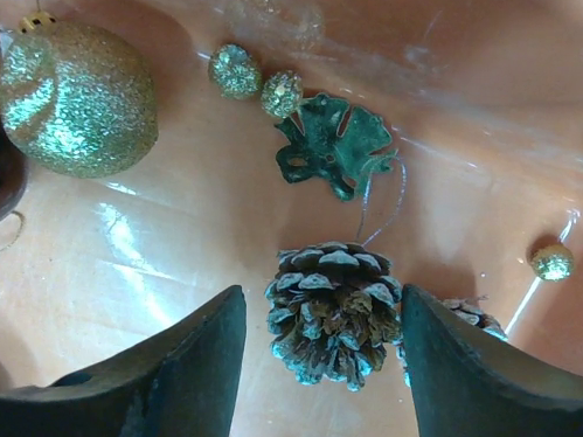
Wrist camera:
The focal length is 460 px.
**Question:** What's the z-distance of the spot at pixel (237, 210) from the camera? (Unit: centimeters)
**Answer:** 16.2

**Question:** From where the camera stands, is the spot at pixel (182, 14) or the spot at pixel (84, 143) closer?
**Answer:** spot at pixel (84, 143)

**Question:** How far does the camera sit from the spot at pixel (201, 376)? (Unit: centimeters)
**Answer:** 9.9

**Question:** Tell me if the spot at pixel (12, 208) is beyond 30 cm from the camera.
**Answer:** No

**Question:** Depth estimate for the spot at pixel (85, 278), please. (Unit: centimeters)
**Answer:** 16.7

**Question:** Estimate depth: the spot at pixel (212, 288). (Unit: centimeters)
**Answer:** 17.2

